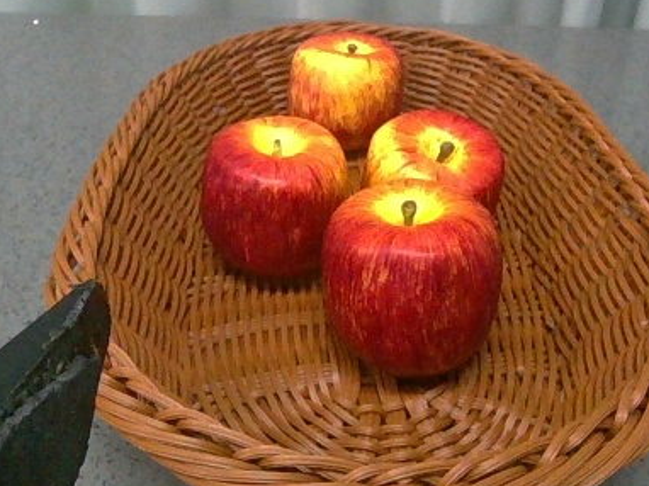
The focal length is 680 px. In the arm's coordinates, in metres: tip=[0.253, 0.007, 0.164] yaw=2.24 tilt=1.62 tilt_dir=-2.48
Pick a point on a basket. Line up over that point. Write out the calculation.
Basket: at (575, 396)
Going straight down, the gripper lands: below the image
Offset right in the image ~ 0.088 m
Offset up in the image ~ 0.097 m
Image right, in the arm's axes = (cos(yaw), sin(yaw)) = (cos(2.24), sin(2.24)) = (-0.620, 0.784)
Image up, in the arm's axes = (-sin(yaw), cos(yaw)) = (-0.784, -0.620)
Move = offset right * image right + offset up * image up = 0.088 * (-0.620, 0.784) + 0.097 * (-0.784, -0.620) = (-0.131, 0.009) m
New position = tip + move = (0.253, 0.007) + (-0.131, 0.009) = (0.122, 0.016) m
Length of the move = sqrt((-0.131)**2 + 0.009**2) = 0.131 m
Lined up already (within 0.02 m)? 0.131 >= 0.02, so no
